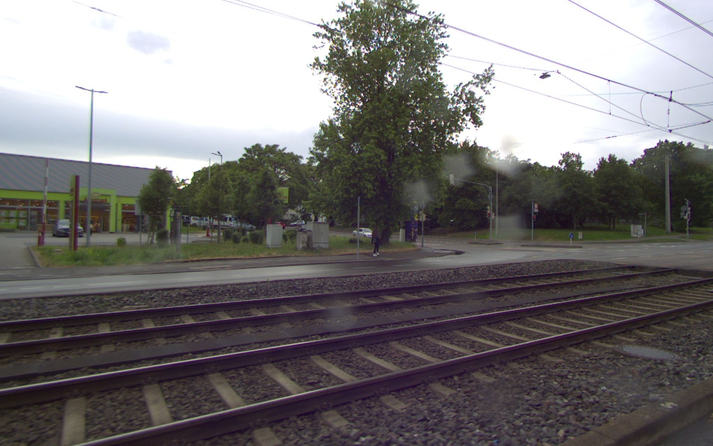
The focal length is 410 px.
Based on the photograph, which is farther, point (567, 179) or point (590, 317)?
point (567, 179)

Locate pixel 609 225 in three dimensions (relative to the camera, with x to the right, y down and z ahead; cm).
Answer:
(3338, 27, 5491)

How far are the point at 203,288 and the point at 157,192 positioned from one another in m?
16.4

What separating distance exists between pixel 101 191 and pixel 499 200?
50.5m

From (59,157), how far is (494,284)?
48.6 meters

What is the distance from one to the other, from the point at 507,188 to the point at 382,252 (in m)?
38.8

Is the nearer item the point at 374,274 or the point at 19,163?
the point at 374,274

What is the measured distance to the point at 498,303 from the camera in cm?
863

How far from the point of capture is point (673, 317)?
7681 mm

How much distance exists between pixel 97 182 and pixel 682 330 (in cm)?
5264

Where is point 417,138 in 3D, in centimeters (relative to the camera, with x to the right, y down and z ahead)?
(384, -515, 2597)

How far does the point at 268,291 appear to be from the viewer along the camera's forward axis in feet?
30.4

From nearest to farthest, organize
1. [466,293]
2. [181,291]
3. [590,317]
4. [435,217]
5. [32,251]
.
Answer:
[590,317], [181,291], [466,293], [32,251], [435,217]

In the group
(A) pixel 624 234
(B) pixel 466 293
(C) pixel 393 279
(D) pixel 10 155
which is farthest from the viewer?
(A) pixel 624 234

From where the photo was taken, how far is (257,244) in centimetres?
2265

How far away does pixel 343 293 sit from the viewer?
31.3 feet

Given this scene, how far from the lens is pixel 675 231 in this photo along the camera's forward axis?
49672 mm

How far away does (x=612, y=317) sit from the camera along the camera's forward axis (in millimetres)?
7613

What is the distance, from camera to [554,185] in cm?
5251

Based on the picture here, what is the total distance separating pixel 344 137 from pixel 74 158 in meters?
36.9

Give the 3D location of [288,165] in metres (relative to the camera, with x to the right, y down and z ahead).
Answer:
(-10.88, -8.74, 64.98)

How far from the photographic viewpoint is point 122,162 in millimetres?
47429

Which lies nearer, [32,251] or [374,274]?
[374,274]
